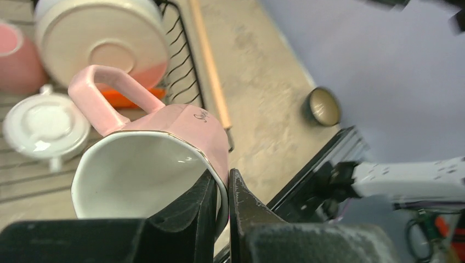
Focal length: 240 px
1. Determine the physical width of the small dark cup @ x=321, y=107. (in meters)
To fit around the small dark cup @ x=321, y=107, the fingers should spread 0.127 m.
